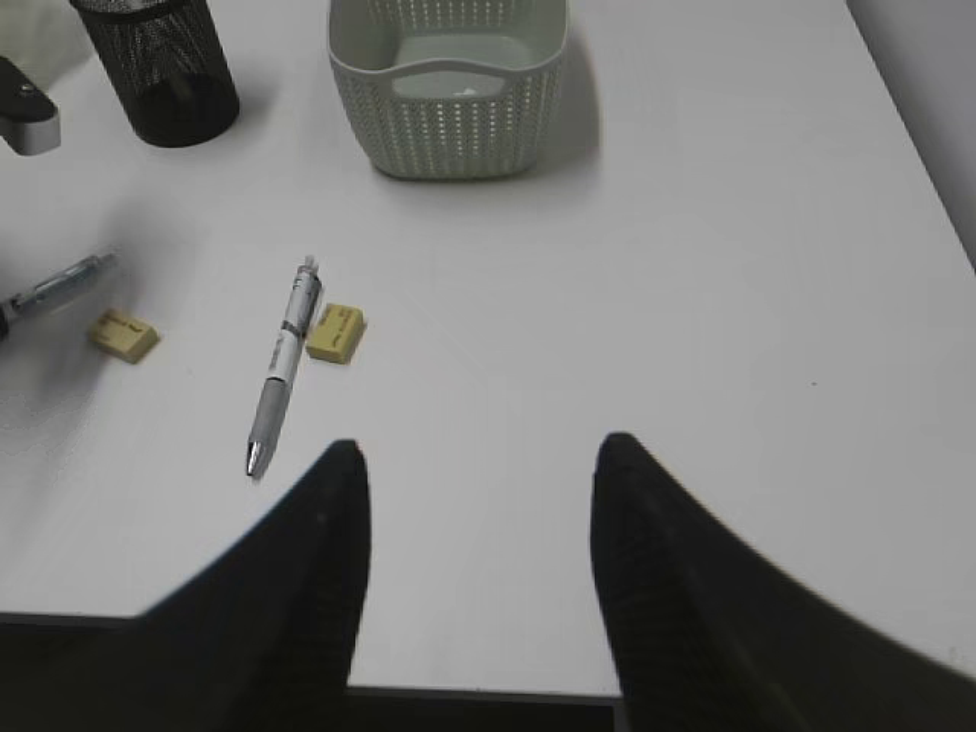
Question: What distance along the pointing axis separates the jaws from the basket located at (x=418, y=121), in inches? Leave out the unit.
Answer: 14.2

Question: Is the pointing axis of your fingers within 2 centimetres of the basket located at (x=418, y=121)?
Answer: No.

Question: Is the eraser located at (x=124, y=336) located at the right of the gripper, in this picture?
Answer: No.

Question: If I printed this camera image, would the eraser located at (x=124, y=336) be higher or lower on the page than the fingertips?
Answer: Higher.

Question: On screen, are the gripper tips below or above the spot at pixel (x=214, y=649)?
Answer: Above.

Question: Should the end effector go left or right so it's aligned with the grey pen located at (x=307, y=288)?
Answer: left

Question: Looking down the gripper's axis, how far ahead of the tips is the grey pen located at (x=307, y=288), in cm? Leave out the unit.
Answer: 30.7

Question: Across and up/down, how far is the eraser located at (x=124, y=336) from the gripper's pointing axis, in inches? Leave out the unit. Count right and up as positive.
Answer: [-7.5, -3.7]

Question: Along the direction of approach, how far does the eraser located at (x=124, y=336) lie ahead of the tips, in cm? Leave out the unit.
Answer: 27.7

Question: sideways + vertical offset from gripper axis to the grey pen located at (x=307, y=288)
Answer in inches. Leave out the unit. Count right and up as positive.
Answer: [-3.8, -3.1]

